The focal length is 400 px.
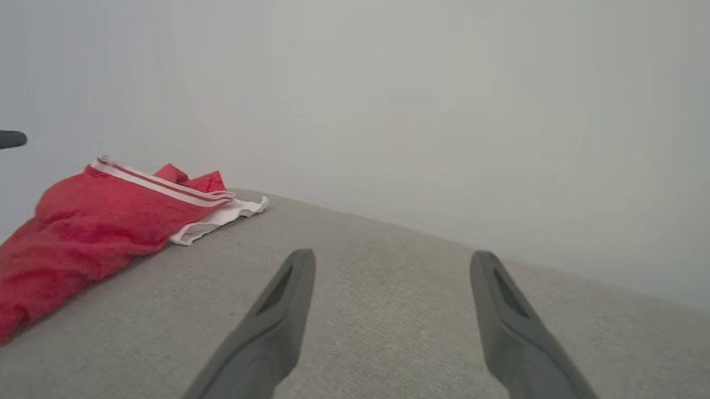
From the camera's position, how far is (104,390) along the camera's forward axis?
264mm

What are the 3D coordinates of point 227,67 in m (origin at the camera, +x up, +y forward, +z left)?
(0.220, 0.682, 0.211)

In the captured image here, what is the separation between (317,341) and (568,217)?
0.321 metres

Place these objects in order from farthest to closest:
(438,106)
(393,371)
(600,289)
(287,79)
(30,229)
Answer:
(287,79), (438,106), (30,229), (600,289), (393,371)

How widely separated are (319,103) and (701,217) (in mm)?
479

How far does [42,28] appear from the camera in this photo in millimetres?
774

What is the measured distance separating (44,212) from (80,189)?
0.036 metres

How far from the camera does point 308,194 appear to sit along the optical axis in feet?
2.242

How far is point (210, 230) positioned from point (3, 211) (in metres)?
0.616

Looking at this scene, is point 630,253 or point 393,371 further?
point 630,253

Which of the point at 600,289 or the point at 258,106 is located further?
the point at 258,106

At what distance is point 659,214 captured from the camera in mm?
377

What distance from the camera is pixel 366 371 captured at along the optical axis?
0.247m

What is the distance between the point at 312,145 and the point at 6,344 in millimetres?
421

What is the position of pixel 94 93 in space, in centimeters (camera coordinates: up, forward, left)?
(22.2, 86.6, 54.3)

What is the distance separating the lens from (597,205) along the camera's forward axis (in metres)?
0.410

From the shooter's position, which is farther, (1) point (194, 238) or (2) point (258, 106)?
(2) point (258, 106)

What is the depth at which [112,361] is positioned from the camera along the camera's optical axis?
11.30 inches

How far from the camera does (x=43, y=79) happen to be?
31.29 inches

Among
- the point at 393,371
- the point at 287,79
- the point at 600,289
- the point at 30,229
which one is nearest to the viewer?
the point at 393,371

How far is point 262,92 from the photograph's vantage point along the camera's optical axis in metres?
0.655

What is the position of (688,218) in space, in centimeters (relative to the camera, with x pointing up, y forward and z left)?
(-1.9, 36.2, -32.7)

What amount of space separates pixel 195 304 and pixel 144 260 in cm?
11.8
